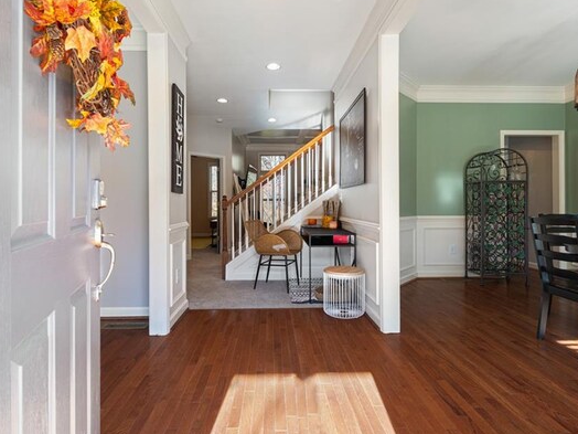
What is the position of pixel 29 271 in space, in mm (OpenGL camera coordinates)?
(-579, -120, -741)

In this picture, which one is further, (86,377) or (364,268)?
(364,268)

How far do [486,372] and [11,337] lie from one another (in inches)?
97.8

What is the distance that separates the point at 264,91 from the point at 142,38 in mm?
2100

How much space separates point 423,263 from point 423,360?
109 inches

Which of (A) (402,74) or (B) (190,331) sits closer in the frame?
(B) (190,331)

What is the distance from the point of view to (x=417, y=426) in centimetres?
164

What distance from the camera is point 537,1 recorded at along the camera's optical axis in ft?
9.32

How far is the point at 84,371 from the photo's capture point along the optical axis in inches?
42.9

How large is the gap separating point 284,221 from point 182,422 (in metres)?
3.26

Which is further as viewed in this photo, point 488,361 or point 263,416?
point 488,361

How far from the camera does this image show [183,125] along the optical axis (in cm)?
333

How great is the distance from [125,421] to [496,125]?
559 cm

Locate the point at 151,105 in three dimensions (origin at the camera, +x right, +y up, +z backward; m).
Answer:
(-1.15, 0.93, -2.78)

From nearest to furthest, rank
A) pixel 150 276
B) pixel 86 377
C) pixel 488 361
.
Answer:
pixel 86 377 → pixel 488 361 → pixel 150 276

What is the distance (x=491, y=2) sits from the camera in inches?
111

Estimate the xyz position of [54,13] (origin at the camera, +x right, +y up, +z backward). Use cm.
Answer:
(-54, 47, -76)

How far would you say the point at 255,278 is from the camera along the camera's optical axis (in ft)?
14.9

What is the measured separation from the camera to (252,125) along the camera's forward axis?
22.2 ft

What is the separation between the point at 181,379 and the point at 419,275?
3784mm

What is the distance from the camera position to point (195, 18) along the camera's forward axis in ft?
9.64

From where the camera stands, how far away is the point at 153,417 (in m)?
1.69

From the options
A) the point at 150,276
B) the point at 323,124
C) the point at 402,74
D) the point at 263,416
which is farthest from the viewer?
the point at 323,124
